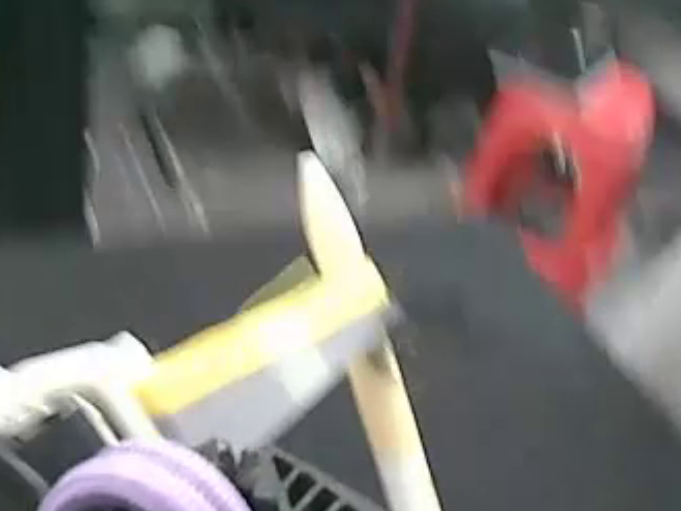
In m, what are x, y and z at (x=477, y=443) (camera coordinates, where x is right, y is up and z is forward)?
(0.080, -0.110, 0.540)

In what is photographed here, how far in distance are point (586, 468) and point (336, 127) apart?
5.623 ft

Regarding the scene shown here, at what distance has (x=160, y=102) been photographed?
7.305 ft

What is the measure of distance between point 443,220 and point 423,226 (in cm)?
2.0

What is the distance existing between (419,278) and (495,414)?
12.6cm

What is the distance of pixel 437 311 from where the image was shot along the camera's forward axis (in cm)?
62.4

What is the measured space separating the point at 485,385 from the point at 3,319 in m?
0.296

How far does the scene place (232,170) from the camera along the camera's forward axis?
2.054 m

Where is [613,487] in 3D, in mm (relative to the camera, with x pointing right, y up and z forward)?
(156, -132, 528)

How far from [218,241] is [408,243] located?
138 millimetres

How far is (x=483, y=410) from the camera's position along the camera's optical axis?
56.0cm

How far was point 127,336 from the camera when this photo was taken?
559mm

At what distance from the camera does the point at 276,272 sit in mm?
631

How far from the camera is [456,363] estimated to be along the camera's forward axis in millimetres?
589

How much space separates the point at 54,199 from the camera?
159.1cm

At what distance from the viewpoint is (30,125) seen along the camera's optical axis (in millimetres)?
1511

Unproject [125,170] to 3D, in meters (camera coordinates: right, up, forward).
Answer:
(-0.457, 0.180, 1.989)
